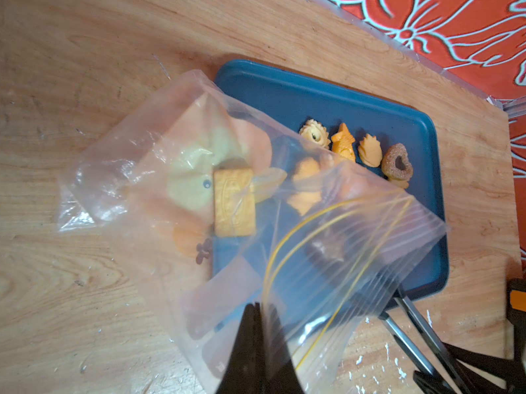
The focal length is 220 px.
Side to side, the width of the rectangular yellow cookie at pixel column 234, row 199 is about 0.037 metres.
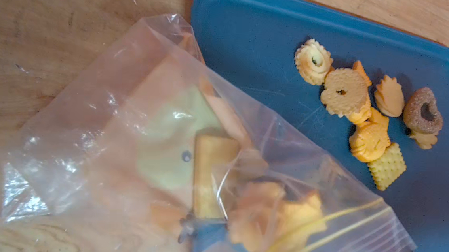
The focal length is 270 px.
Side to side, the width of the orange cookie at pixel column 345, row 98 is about 0.042 metres.
